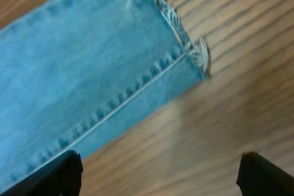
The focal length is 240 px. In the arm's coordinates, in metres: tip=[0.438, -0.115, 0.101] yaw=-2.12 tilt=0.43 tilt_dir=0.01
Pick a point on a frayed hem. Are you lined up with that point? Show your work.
Frayed hem: at (169, 9)
Going straight down, the gripper lands at: (191, 109)
Offset right in the picture ≈ -0.018 m
Offset up in the picture ≈ 0.081 m
Picture right, in the arm's axes = (cos(yaw), sin(yaw)) = (cos(-2.12), sin(-2.12)) = (-0.522, -0.853)
Picture up, in the arm's axes = (-sin(yaw), cos(yaw)) = (0.853, -0.522)
Move = offset right · picture right + offset up · picture up = -0.018 · (-0.522, -0.853) + 0.081 · (0.853, -0.522) = (0.078, -0.027) m
Target = tip + move = (0.438, -0.115) + (0.078, -0.027) = (0.516, -0.142) m
Length of the move = √(0.078² + (-0.027)²) = 0.083 m
Lined up (within 0.02 m)? 0.083 ≥ 0.02, so no
